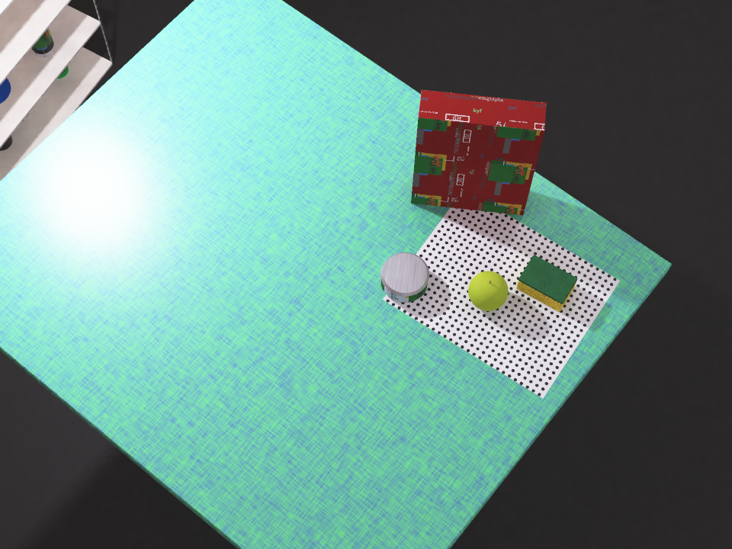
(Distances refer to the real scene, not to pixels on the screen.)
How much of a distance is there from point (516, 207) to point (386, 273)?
270 mm

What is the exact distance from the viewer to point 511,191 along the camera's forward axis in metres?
2.254

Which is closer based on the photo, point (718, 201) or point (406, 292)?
point (406, 292)

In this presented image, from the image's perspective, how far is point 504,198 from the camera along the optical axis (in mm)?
2281

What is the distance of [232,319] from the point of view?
7.338 feet

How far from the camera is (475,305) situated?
7.287 ft

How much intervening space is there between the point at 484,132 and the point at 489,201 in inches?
9.06

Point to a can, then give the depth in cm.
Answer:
(404, 277), 223.5 cm

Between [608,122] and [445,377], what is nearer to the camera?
[445,377]

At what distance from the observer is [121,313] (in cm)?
223.9

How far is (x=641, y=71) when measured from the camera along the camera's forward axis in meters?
3.462

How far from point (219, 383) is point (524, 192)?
62.4 cm

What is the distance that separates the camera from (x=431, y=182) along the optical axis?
226.1 cm

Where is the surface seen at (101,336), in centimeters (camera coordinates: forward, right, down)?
(222.0, -45.7, 10.7)

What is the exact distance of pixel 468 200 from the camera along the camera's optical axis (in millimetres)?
2302

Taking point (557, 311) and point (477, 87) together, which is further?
point (477, 87)

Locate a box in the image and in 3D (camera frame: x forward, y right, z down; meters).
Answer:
(476, 152), at (2.151, 0.185, -0.204)

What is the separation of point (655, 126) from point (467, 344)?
140.1cm

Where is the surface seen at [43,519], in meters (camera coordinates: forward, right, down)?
(2.922, -0.731, 0.557)
